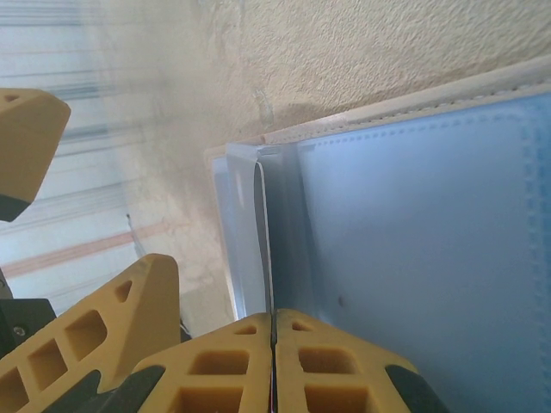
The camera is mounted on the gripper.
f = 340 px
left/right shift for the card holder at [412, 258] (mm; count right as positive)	27
